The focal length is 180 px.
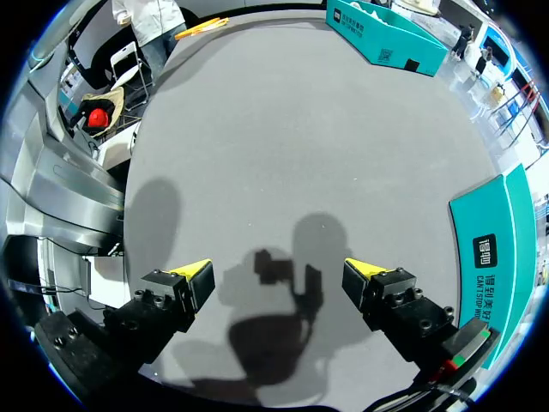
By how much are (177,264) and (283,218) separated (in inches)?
6.87

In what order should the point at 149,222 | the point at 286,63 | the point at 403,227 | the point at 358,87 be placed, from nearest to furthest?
the point at 403,227
the point at 149,222
the point at 358,87
the point at 286,63

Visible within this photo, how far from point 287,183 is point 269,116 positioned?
132mm

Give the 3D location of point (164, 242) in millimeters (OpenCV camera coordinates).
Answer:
(-181, 71, 242)

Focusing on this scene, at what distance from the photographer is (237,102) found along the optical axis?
316mm

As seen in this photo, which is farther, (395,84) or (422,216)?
(395,84)

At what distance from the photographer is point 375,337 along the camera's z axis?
18.0cm

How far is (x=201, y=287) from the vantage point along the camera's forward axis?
0.089 m

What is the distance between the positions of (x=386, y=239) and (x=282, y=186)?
0.172 metres

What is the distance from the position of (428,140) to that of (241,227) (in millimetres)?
401

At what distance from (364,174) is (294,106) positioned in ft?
0.573

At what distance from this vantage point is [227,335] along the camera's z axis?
0.196 m

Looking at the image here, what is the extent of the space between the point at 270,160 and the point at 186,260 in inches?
7.74

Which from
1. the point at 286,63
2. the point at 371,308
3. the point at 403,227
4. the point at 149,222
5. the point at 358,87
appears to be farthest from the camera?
the point at 286,63

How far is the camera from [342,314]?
7.83 inches

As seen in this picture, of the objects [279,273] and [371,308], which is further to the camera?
[279,273]

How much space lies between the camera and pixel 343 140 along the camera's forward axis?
0.276 m

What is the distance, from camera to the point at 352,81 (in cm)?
32.3

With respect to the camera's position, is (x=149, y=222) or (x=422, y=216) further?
(x=149, y=222)

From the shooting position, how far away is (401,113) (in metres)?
0.293

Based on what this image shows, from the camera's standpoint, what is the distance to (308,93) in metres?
0.313

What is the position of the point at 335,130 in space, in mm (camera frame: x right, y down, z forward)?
(97, -113, 283)

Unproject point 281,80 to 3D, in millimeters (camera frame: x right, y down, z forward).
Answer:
(7, -249, 330)
